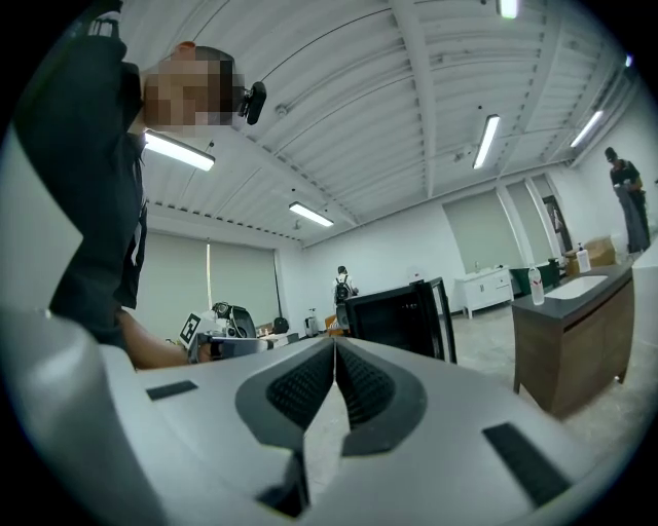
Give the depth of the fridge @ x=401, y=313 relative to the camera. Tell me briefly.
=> About 0.75 meters.
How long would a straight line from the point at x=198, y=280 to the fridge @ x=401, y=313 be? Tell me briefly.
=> Roughly 3.31 meters in a straight line.
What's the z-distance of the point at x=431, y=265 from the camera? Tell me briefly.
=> Maybe 3.05 meters.
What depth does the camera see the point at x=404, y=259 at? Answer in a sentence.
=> The depth is 3.33 meters.
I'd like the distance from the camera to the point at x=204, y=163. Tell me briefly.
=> 1.14 meters from the camera.
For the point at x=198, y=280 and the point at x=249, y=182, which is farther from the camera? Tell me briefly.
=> Looks like the point at x=198, y=280.
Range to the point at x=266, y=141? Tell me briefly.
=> Approximately 1.45 meters.
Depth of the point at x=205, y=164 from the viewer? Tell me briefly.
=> Roughly 1.16 meters.
